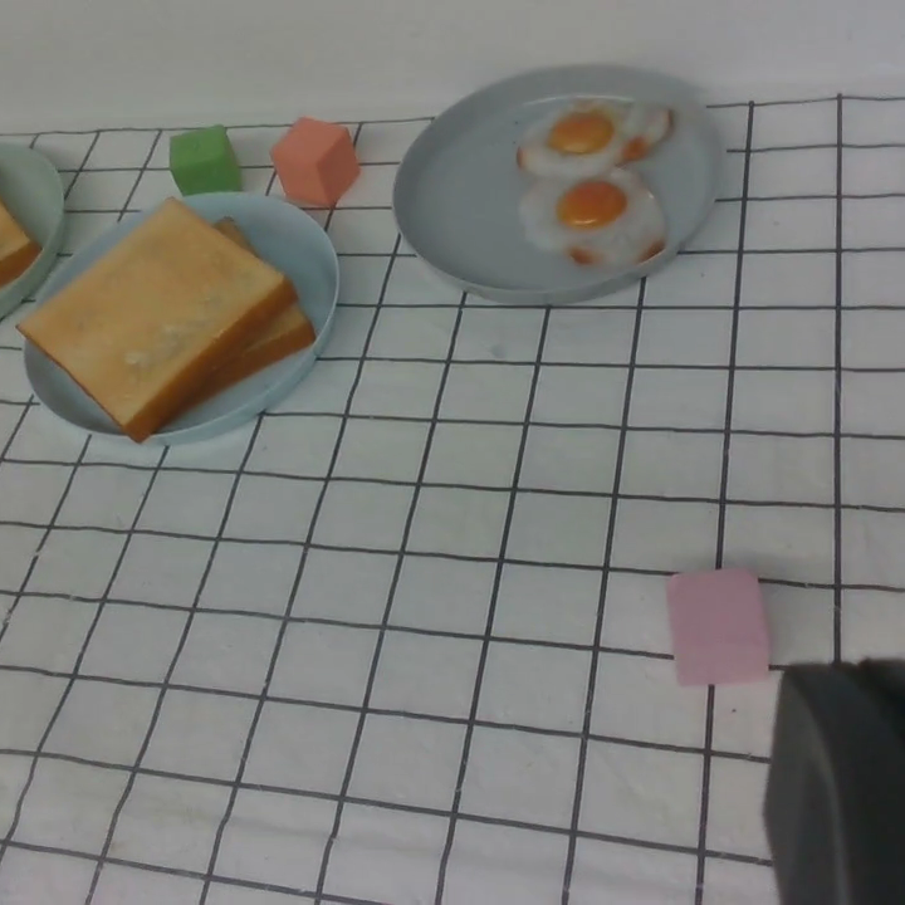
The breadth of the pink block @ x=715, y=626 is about 0.037 m.
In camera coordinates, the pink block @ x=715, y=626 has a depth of 0.444 m.
